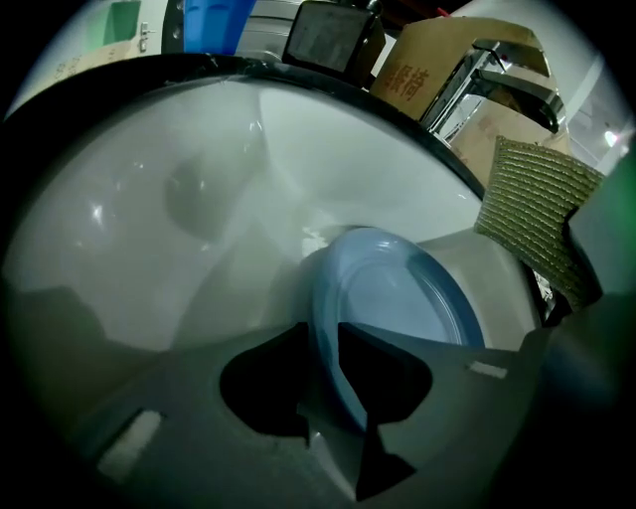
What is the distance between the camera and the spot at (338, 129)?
Roughly 0.116m
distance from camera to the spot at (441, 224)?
Roughly 0.196m
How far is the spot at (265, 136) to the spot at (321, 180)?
Roughly 0.071m
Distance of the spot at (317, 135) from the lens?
Roughly 0.120m
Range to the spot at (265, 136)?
Roughly 0.116m
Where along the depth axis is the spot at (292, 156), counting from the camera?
Roughly 0.133m
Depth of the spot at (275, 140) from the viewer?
Roughly 0.120m
